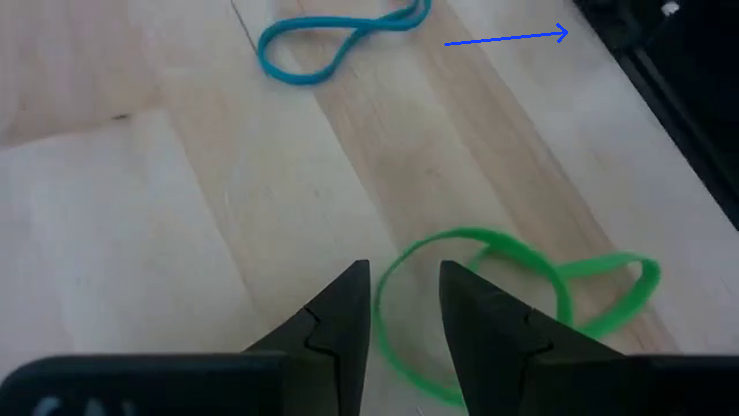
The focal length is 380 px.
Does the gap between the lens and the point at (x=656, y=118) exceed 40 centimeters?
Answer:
No
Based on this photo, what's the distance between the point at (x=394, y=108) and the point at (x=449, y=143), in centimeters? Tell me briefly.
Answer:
Roughly 2.4 centimeters in a straight line.
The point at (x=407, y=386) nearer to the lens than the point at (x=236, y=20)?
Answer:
Yes
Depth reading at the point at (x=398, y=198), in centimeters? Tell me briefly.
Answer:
Depth: 12.6 centimeters.
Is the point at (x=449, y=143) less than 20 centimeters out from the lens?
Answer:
Yes
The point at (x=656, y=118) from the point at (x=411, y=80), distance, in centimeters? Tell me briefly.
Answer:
11.6 centimeters
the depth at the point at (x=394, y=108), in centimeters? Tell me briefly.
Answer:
Estimated at 13.6 centimeters.
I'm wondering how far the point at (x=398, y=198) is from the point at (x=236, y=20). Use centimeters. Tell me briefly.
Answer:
~8.6 centimeters
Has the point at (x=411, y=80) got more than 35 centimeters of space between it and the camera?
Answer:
No
